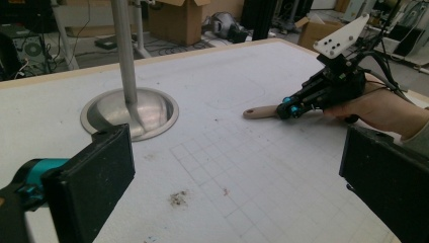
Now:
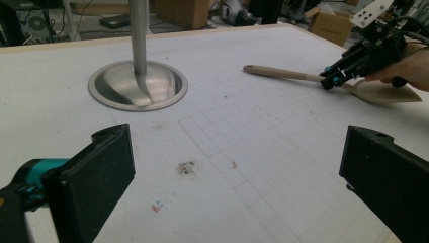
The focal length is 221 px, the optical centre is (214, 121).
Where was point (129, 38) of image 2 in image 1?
[119, 67]
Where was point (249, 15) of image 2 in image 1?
[241, 28]
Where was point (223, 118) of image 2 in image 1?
[214, 143]
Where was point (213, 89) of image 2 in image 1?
[204, 113]
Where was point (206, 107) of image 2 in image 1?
[197, 133]
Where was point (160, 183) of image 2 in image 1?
[152, 217]
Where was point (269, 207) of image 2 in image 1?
[261, 234]
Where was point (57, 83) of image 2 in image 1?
[49, 117]
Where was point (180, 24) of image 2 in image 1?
[174, 41]
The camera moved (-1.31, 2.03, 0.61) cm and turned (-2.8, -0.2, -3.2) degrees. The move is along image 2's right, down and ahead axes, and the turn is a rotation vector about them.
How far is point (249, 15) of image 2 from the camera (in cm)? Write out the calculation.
Match in image 1: (241, 28)
Lens distortion: small
Without the rotation = (241, 28) rotated by (2.8, 0.2, 3.2) degrees = (248, 17)
Parallax in y = 17 - 15 = 2 px, too small to triangulate
Depth by eye ≈ 246.0 cm
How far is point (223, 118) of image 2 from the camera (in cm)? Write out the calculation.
Match in image 1: (214, 143)
Lens distortion: small
Without the rotation = (214, 143) rotated by (2.8, 0.2, 3.2) degrees = (214, 132)
Parallax in y = 132 - 118 = 14 px
Pixels from centre = 132 - 121 = 11 px
Depth = (focal length × move down - pixels from centre × move ahead) / parallax = (221 × 2.03 - 11 × 0.61) / 14 = (448.63 - 6.71) / 14 = 441.92 / 14 = 31.6 cm
